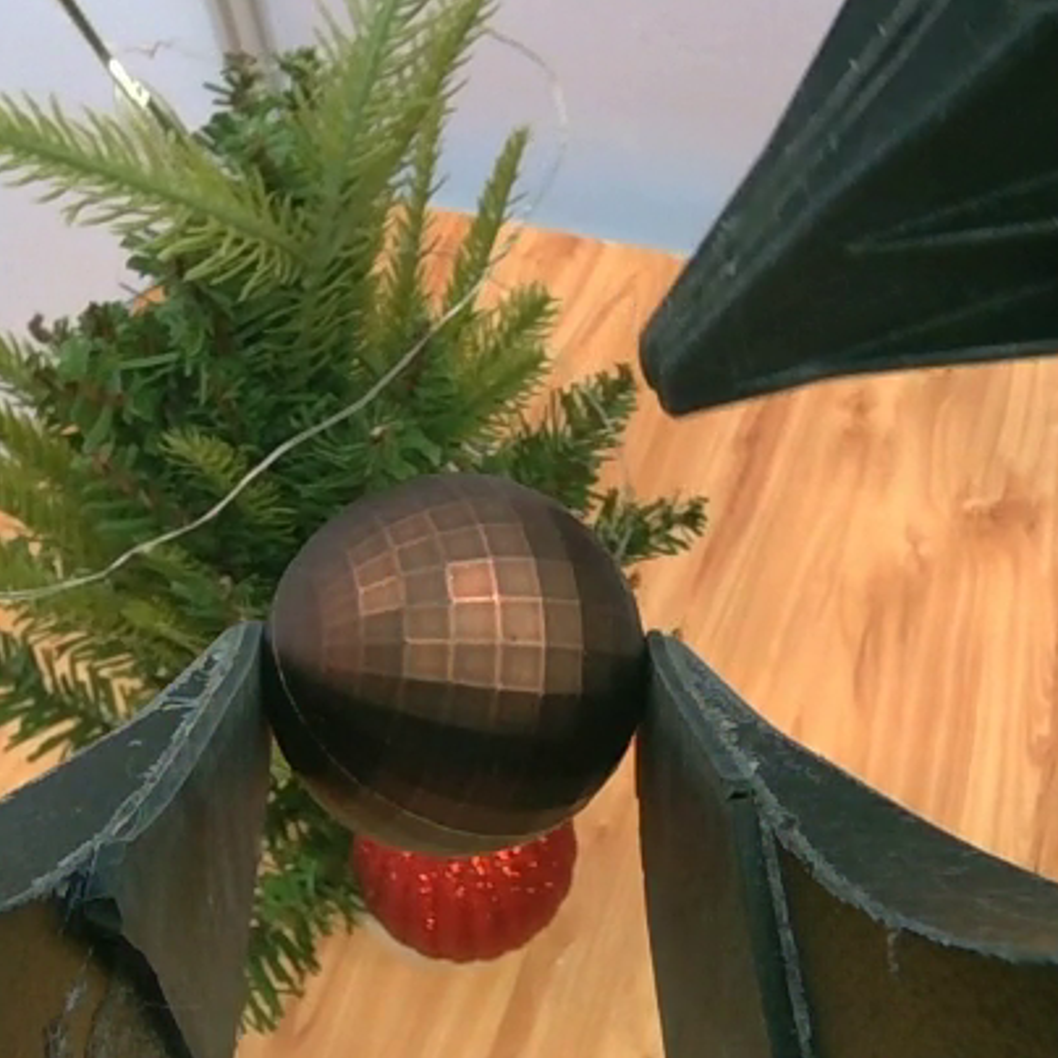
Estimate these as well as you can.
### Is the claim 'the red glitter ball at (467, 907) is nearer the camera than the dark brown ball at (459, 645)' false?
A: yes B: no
A: yes

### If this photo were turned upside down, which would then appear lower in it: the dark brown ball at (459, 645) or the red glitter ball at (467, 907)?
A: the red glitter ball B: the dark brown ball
B: the dark brown ball

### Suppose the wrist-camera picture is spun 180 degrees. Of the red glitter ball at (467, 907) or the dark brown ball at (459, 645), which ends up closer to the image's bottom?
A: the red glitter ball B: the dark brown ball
B: the dark brown ball

